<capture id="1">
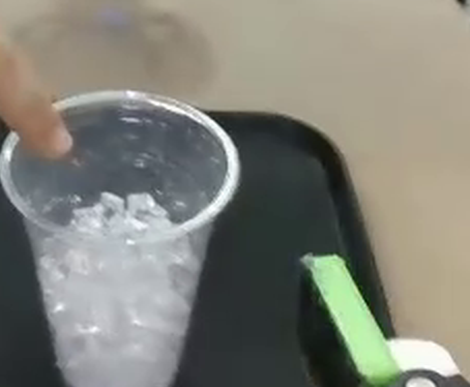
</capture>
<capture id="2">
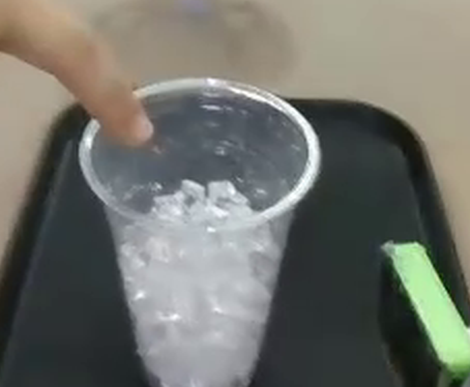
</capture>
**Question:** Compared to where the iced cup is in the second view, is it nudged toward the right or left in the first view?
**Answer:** left

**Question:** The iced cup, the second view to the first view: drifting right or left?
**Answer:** left

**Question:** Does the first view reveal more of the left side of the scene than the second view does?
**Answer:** no

